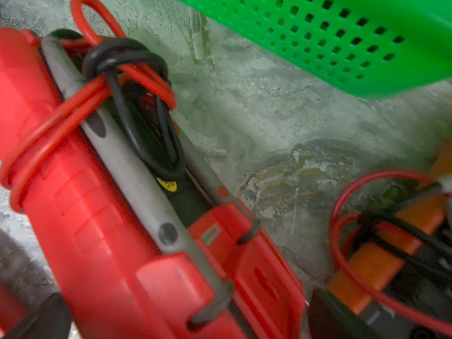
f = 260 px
In 3D, how far are the fingertips from the red meter at (116, 213)? Roughly is fine. Don't use digits.
five centimetres
